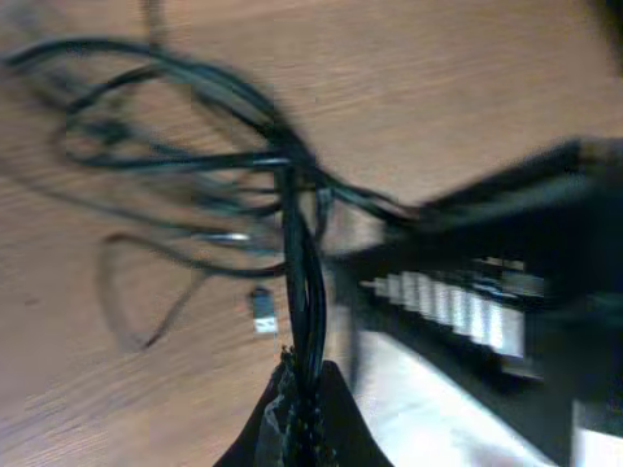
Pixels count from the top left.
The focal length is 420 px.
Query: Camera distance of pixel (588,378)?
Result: 8.3 cm.
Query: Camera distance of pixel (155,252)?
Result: 33.4 cm.
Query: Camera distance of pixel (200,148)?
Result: 34.6 cm.
